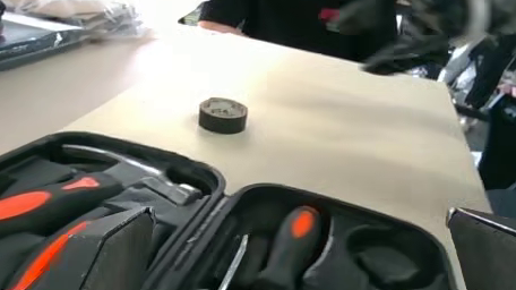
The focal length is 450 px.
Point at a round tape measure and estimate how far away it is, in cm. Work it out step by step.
Position in the image: (223, 116)
Opposite edges: (200, 112), (245, 119)
Size in the image = sqrt((245 - 200)^2 + (119 - 112)^2) = 46 px
Physical size ≈ 4.6 cm
Distance = focal length * physical size / size in the image = 450 * 4.6 / 46 = 45.0 cm
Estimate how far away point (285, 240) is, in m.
0.27
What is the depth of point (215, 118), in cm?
43.4
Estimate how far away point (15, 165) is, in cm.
28.5
